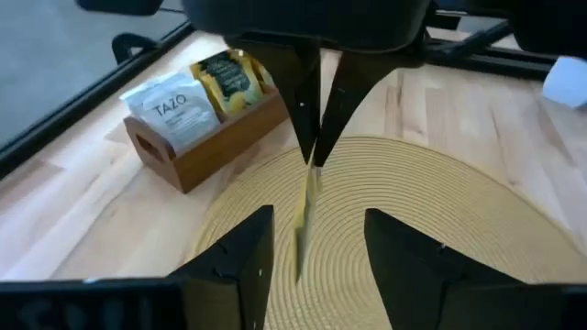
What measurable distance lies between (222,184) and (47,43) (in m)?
3.013

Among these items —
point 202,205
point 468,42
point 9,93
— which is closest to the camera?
point 202,205

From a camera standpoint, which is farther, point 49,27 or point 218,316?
point 49,27

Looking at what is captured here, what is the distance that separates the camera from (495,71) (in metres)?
0.504

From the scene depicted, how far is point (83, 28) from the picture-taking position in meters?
2.593

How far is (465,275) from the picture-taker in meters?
0.061

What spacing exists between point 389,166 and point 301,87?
9.66 inches

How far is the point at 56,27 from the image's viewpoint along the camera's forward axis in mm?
2586

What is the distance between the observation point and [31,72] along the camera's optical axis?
6.815 feet

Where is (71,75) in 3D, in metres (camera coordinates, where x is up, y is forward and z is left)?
(0.650, 2.072, 1.587)

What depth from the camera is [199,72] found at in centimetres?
31.4

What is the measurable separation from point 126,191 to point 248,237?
28.4 centimetres

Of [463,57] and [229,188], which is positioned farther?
[463,57]

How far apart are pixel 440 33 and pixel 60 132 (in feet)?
2.241

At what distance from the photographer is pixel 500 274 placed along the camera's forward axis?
0.203 ft

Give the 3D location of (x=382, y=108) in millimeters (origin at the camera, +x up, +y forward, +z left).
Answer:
(85, 426, -125)

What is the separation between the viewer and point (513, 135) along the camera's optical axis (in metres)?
0.393

